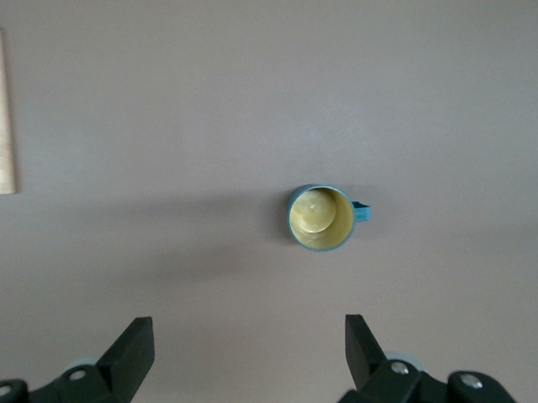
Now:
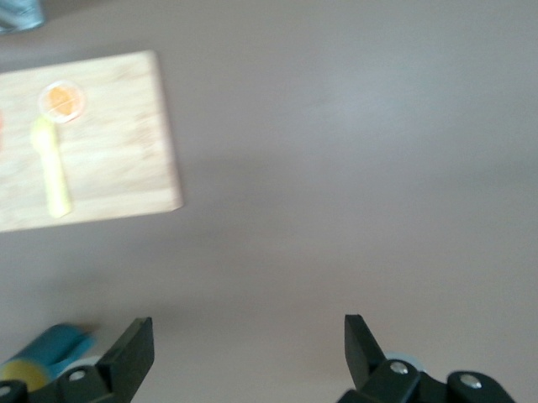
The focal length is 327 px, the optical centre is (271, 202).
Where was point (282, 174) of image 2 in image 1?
[125, 169]
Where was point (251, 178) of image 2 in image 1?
[93, 170]
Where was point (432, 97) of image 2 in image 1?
[282, 108]
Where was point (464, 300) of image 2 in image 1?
[310, 327]
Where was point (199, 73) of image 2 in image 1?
[48, 55]
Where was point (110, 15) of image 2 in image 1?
out of view
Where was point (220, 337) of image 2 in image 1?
[46, 342]
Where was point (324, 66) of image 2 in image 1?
[175, 64]
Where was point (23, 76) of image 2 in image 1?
out of view
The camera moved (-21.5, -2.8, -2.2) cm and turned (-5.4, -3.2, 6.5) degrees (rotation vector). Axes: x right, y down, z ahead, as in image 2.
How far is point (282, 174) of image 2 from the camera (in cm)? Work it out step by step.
In image 1: (125, 169)
Lens distortion: small
Corrected for the turn = (125, 169) rotated by (5.4, 3.2, -6.5) degrees = (140, 154)
Parallax in x = 140 - 282 = -142 px
Pixels from centre = 140 - 271 = -131 px
Depth = (focal length · move right - pixels from centre · move ahead) / parallax = (327 · (-21.5) - (-131) · (-2.2)) / (-142) = (-7030.5 - 288.2) / (-142) = -7318.7 / (-142) = 51.5 cm
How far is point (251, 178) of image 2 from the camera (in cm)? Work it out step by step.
In image 1: (93, 170)
Lens distortion: small
Corrected for the turn = (93, 170) rotated by (5.4, 3.2, -6.5) degrees = (110, 159)
Parallax in x = 110 - 251 = -141 px
Pixels from centre = 110 - 271 = -161 px
Depth = (focal length · move right - pixels from centre · move ahead) / parallax = (327 · (-21.5) - (-161) · (-2.2)) / (-141) = (-7030.5 - 354.2) / (-141) = -7384.7 / (-141) = 52.4 cm
